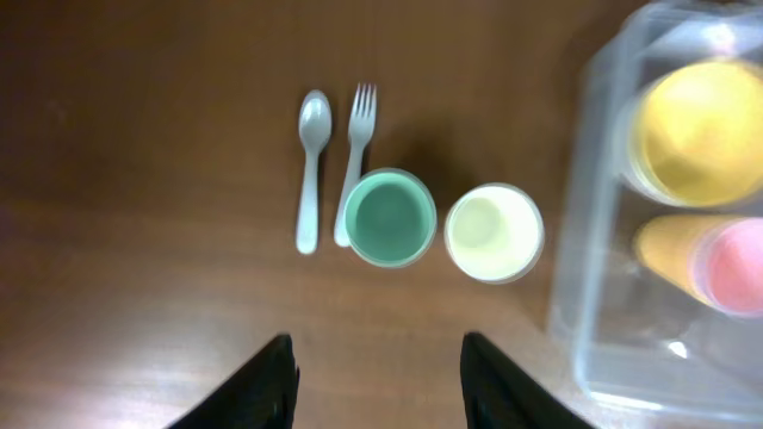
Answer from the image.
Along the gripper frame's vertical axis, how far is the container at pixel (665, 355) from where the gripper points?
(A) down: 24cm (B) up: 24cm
A
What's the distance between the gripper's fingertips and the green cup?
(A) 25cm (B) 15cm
A
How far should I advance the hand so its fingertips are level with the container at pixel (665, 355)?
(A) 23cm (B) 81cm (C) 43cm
A
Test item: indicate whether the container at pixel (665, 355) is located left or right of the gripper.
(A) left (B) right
B
